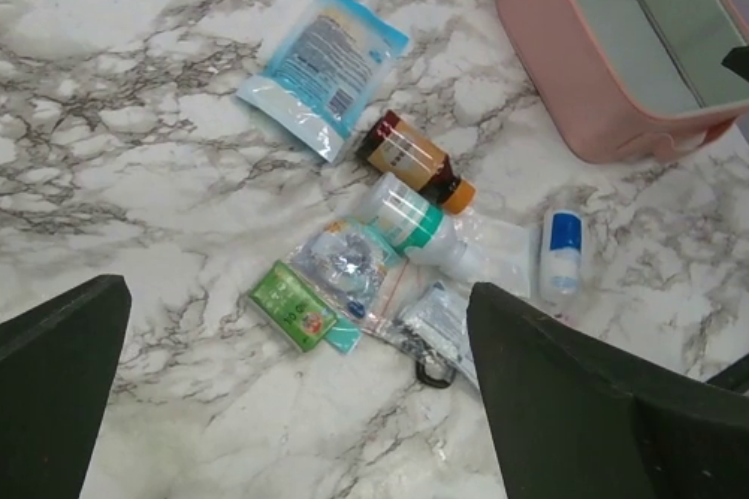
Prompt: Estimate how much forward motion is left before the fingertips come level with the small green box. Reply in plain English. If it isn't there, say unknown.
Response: The small green box lies ahead of the gripper tips, along the gripper axis, by 13.2 cm.

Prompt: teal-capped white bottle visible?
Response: Yes.

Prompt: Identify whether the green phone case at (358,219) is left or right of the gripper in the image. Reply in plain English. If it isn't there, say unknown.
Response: unknown

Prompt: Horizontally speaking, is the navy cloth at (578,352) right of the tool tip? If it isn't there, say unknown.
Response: unknown

